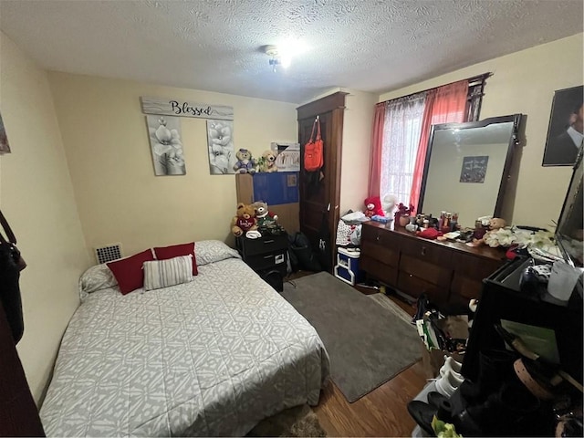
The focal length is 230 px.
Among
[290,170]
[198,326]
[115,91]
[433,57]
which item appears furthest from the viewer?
[290,170]

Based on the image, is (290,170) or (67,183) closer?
(67,183)

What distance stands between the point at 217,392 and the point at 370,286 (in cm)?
207

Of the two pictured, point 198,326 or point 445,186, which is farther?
point 445,186

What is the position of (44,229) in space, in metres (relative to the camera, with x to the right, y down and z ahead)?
(-1.57, 0.07, 1.44)

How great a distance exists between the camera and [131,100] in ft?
7.10

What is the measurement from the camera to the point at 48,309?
1333 millimetres

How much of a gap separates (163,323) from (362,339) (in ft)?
4.97

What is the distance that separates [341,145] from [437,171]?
1.01 m

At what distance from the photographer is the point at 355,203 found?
115 inches

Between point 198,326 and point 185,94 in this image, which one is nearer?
point 198,326

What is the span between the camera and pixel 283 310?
5.14ft

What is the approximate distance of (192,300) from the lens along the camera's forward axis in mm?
1722

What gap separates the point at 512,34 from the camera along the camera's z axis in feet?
4.75

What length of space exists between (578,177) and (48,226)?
2766mm

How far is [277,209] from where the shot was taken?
3.16 metres

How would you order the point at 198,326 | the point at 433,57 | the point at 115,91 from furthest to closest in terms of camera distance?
the point at 115,91 → the point at 433,57 → the point at 198,326

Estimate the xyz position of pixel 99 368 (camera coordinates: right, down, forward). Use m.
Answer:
(-0.99, 0.76, 1.16)

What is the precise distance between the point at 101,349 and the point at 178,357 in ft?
1.56

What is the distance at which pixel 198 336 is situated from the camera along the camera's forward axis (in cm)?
135

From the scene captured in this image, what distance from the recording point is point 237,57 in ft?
5.54

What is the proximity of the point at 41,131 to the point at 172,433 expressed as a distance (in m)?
2.13

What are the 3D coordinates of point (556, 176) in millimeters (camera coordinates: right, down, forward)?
(1885, -303, 1618)
